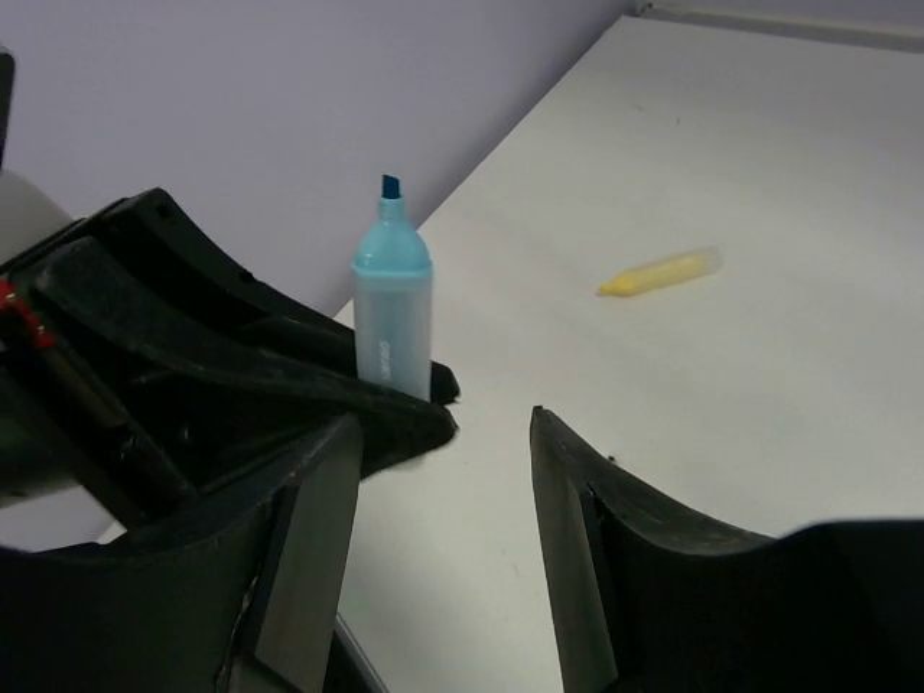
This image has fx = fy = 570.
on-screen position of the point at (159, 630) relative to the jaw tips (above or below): below
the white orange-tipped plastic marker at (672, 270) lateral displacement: 18 cm right
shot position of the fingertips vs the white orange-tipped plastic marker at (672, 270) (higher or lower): lower
